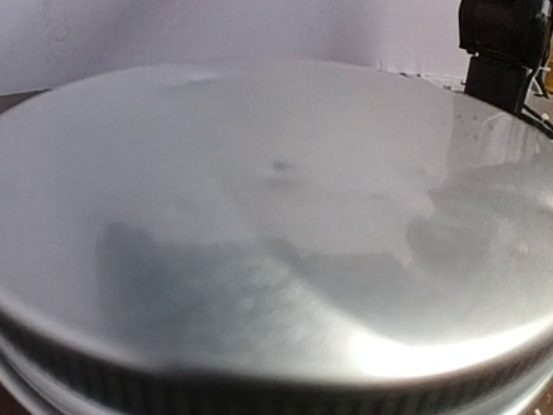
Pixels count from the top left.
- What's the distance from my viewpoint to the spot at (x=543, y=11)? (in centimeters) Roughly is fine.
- 30 cm
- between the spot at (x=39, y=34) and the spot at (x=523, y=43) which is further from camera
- The spot at (x=39, y=34)
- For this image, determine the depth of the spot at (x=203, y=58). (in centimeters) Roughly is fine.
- 54 cm
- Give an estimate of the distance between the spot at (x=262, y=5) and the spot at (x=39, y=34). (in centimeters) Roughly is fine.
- 30 cm
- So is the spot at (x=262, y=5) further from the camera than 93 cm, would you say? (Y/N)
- N
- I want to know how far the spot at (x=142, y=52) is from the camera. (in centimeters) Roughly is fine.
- 52 cm
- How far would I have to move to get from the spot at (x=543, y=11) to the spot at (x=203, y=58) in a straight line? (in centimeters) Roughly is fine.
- 41 cm
